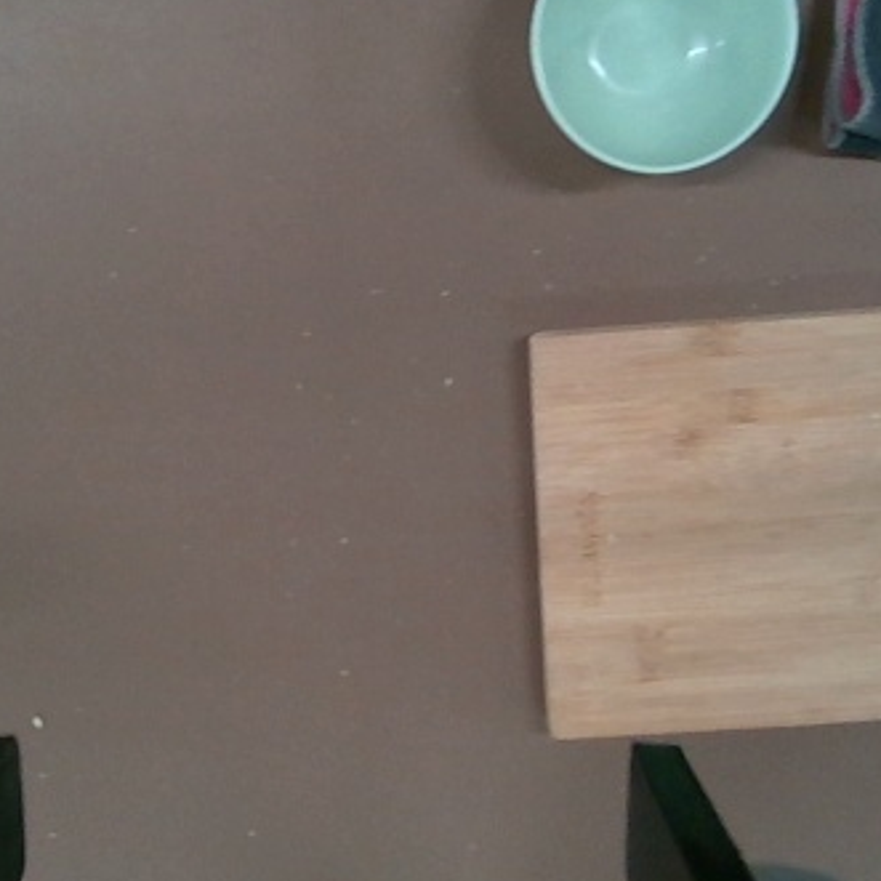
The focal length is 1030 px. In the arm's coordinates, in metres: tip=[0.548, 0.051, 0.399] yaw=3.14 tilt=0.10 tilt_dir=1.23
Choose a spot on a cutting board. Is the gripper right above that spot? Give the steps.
Cutting board: pixel (759, 507)
Where the gripper would land: (400, 345)
Gap right in the picture ≈ 0.194 m
Gap up in the picture ≈ -0.090 m
Picture right, in the arm's axes = (cos(yaw), sin(yaw)) = (cos(3.14), sin(3.14)) = (-1.000, 0.002)
Picture up, in the arm's axes = (-sin(yaw), cos(yaw)) = (-0.002, -1.000)
Move = gap right × picture right + gap up × picture up = 0.194 × (-1.000, 0.002) + (-0.090) × (-0.002, -1.000) = (-0.194, 0.090) m
Target = tip + move = (0.548, 0.051) + (-0.194, 0.090) = (0.354, 0.141) m
Distance to move = √((-0.194)² + 0.090²) = 0.214 m
Lined up (within 0.02 m)? 0.214 ≥ 0.02, so no
